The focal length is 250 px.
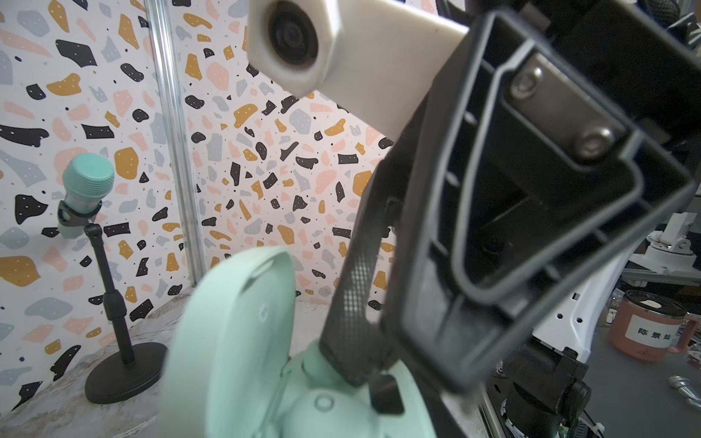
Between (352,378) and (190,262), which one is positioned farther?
(190,262)

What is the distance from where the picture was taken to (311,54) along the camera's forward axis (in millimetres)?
97

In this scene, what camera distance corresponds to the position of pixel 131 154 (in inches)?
21.33

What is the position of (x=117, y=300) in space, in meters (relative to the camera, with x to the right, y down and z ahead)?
(-0.366, 0.103, 0.391)

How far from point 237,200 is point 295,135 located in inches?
9.40

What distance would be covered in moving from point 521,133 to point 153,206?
0.75m

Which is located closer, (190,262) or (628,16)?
(628,16)

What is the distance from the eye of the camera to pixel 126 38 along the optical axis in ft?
1.68

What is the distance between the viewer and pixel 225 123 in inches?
25.12

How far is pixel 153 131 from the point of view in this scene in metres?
0.59

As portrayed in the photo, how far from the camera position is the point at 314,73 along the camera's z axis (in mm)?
100

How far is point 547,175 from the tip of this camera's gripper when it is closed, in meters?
0.09

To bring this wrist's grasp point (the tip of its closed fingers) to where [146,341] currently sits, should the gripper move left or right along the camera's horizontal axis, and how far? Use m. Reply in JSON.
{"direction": "left", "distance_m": 0.410}

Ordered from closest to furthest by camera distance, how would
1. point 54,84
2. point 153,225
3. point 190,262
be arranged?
point 54,84 < point 153,225 < point 190,262

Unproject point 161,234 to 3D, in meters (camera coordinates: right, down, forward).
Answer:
(-0.476, 0.008, 0.633)

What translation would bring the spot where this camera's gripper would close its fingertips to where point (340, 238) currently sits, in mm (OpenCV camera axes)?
(-14, -32, 587)

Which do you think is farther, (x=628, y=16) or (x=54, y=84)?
(x=54, y=84)

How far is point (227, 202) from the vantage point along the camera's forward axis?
697mm

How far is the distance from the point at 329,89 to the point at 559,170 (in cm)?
9.3

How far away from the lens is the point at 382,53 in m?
0.10

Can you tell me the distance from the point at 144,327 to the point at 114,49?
1.791ft

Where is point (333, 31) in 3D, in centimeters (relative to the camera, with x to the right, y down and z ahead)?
(-0.5, -6.9, 9.0)

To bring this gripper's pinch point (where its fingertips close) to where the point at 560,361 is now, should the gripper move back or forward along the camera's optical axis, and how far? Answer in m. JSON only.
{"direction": "forward", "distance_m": 0.210}

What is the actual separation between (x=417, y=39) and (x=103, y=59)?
67.6 cm

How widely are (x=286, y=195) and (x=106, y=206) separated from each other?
0.37m

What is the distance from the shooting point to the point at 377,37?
94 mm

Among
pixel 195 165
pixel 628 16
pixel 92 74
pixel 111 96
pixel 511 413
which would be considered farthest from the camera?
pixel 195 165
